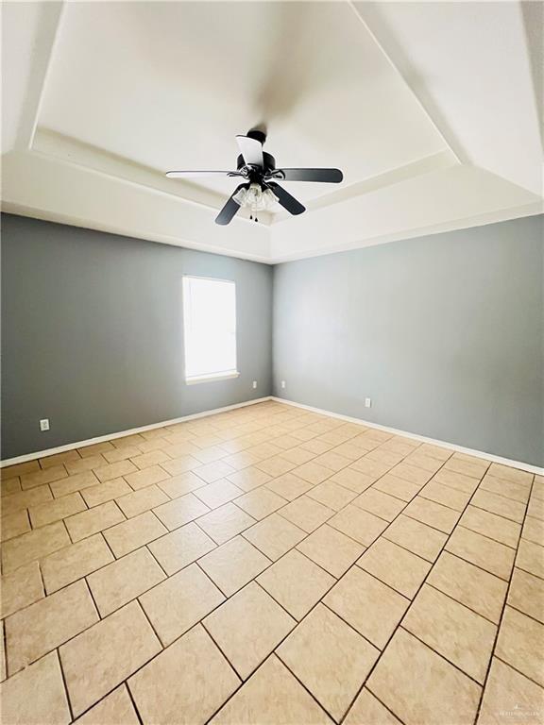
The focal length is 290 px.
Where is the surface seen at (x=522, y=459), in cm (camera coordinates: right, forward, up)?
(236, 274, -91)

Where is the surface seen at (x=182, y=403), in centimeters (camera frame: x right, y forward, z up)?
(-123, 400, -57)

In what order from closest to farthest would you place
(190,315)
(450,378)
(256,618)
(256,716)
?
(256,716) < (256,618) < (450,378) < (190,315)

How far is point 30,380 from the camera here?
282cm

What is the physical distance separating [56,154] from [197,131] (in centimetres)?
125

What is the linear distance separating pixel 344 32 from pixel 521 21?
81cm

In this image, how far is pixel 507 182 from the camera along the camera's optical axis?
7.88 feet

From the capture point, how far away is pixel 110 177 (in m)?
2.72

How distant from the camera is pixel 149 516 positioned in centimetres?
206

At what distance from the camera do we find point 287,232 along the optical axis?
4.04 metres

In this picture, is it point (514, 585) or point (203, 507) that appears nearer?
point (514, 585)

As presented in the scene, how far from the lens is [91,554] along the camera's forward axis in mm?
1723

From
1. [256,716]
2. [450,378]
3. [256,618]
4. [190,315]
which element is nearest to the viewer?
[256,716]

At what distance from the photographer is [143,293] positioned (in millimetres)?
3482

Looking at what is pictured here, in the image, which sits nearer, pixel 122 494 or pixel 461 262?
pixel 122 494

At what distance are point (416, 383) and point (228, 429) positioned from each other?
2.36 metres

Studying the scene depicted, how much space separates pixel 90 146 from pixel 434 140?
2.88m

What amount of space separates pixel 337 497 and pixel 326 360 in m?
2.26

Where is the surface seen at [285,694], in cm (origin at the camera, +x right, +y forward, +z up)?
(5, 108, -123)

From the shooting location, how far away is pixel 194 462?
2875mm

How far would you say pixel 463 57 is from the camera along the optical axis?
121 centimetres

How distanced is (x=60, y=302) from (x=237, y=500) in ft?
8.49

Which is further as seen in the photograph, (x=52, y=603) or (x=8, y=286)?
(x=8, y=286)
